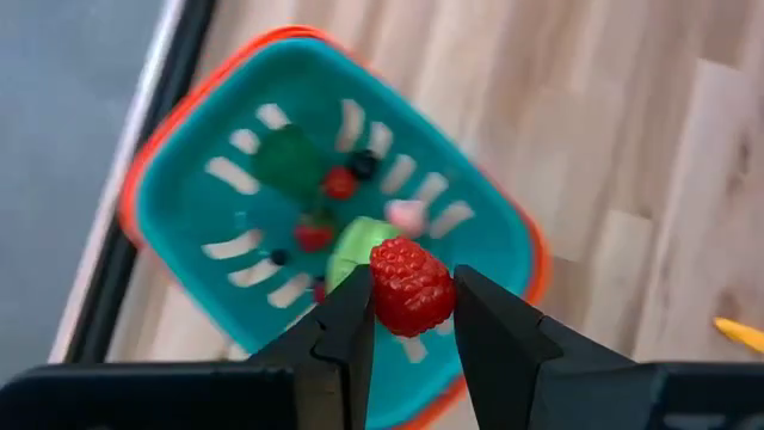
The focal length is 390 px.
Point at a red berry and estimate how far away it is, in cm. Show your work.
Location: (414, 292)
Edges: (408, 239), (419, 334)
Apparent size = √((419 − 408)² + (334 − 239)²) = 96 px
True size ≈ 2.6 cm
Depth = focal length × true size / apparent size = 390 × 2.6 / 96 = 10.6 cm
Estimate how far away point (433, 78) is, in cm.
32.7
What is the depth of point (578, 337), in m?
0.066
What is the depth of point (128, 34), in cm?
121.3
